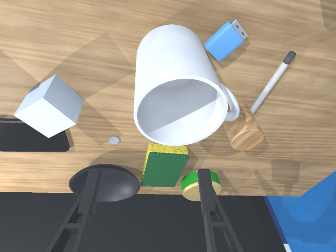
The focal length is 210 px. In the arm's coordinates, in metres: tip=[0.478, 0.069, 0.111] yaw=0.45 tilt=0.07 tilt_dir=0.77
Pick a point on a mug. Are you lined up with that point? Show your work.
Mug: at (178, 99)
Where the gripper would land: (146, 54)
Gap right in the image ≈ 0.035 m
Gap up in the image ≈ -0.048 m
Image right, in the arm's axes = (cos(yaw), sin(yaw)) = (cos(0.45), sin(0.45)) = (0.900, 0.435)
Image up, in the arm's axes = (-sin(yaw), cos(yaw)) = (-0.435, 0.900)
Move = gap right × image right + gap up × image up = 0.035 × (0.900, 0.435) + (-0.048) × (-0.435, 0.900) = (0.052, -0.028) m
Goal = tip + move = (0.478, 0.069) + (0.052, -0.028) = (0.530, 0.041) m
Distance to move = √(0.052² + (-0.028)²) = 0.059 m
Lined up (within 0.02 m)? 0.059 ≥ 0.02, so no
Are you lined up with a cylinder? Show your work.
Cylinder: at (243, 128)
Where the gripper would land: (146, 54)
Gap right in the image ≈ 0.116 m
Gap up in the image ≈ -0.077 m
Image right, in the arm's axes = (cos(yaw), sin(yaw)) = (cos(0.45), sin(0.45)) = (0.900, 0.435)
Image up, in the arm's axes = (-sin(yaw), cos(yaw)) = (-0.435, 0.900)
Move = gap right × image right + gap up × image up = 0.116 × (0.900, 0.435) + (-0.077) × (-0.435, 0.900) = (0.138, -0.019) m
Goal = tip + move = (0.478, 0.069) + (0.138, -0.019) = (0.616, 0.050) m
Distance to move = √(0.138² + (-0.019)²) = 0.139 m
Lined up (within 0.02 m)? 0.139 ≥ 0.02, so no
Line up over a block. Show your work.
Block: at (50, 107)
Where the gripper would land: (146, 54)
Gap right in the image ≈ -0.112 m
Gap up in the image ≈ -0.038 m
Image right, in the arm's axes = (cos(yaw), sin(yaw)) = (cos(0.45), sin(0.45)) = (0.900, 0.435)
Image up, in the arm's axes = (-sin(yaw), cos(yaw)) = (-0.435, 0.900)
Move = gap right × image right + gap up × image up = -0.112 × (0.900, 0.435) + (-0.038) × (-0.435, 0.900) = (-0.084, -0.083) m
Goal = tip + move = (0.478, 0.069) + (-0.084, -0.083) = (0.394, -0.014) m
Distance to move = √((-0.084)² + (-0.083)²) = 0.118 m
Lined up before moving (within 0.02 m)? 0.118 ≥ 0.02, so no
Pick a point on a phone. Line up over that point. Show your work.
Phone: at (29, 138)
Where the gripper would land: (146, 54)
Gap right in the image ≈ -0.191 m
Gap up in the image ≈ -0.127 m
Image right, in the arm's axes = (cos(yaw), sin(yaw)) = (cos(0.45), sin(0.45)) = (0.900, 0.435)
Image up, in the arm's axes = (-sin(yaw), cos(yaw)) = (-0.435, 0.900)
Move = gap right × image right + gap up × image up = -0.191 × (0.900, 0.435) + (-0.127) × (-0.435, 0.900) = (-0.117, -0.197) m
Goal = tip + move = (0.478, 0.069) + (-0.117, -0.197) = (0.361, -0.128) m
Distance to move = √((-0.117)² + (-0.197)²) = 0.229 m
Lined up before moving (within 0.02 m)? 0.229 ≥ 0.02, so no
